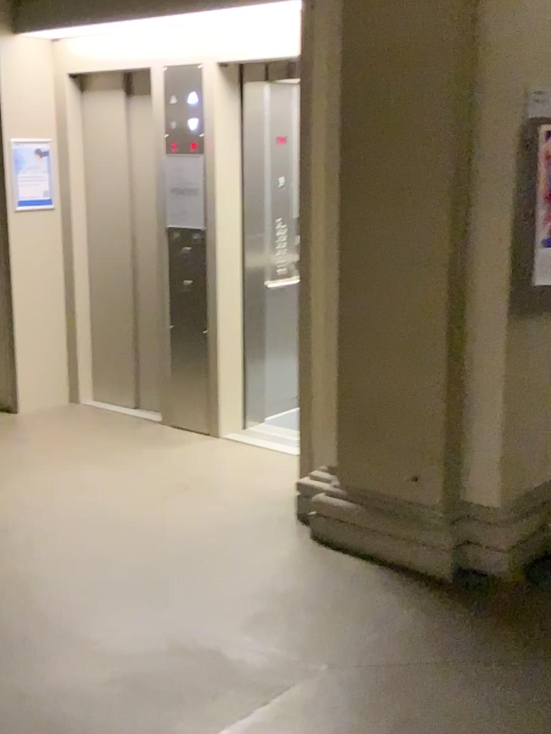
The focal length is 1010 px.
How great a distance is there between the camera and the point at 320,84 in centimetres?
429

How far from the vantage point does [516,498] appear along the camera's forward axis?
428 cm

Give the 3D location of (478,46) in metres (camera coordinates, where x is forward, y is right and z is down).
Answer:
(3.75, 0.76, -1.20)

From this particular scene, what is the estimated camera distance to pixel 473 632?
3631 millimetres

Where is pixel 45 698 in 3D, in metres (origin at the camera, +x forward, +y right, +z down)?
(3.18, -0.72, 1.03)

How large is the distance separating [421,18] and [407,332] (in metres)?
1.23

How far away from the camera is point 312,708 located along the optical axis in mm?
3149

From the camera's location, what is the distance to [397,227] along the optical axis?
4045 mm

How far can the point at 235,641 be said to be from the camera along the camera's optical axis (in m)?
3.56

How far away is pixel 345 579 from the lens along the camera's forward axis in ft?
13.4

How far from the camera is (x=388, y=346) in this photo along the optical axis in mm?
4172

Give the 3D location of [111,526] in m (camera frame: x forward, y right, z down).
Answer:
(4.61, -0.74, 0.73)

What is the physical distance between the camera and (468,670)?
3.36 metres
